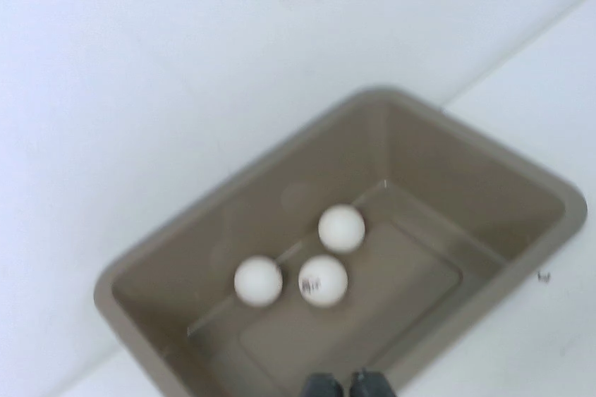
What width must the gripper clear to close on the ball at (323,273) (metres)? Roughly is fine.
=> 0.04 m wide.
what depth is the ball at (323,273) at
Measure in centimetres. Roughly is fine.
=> Its depth is about 50 cm.
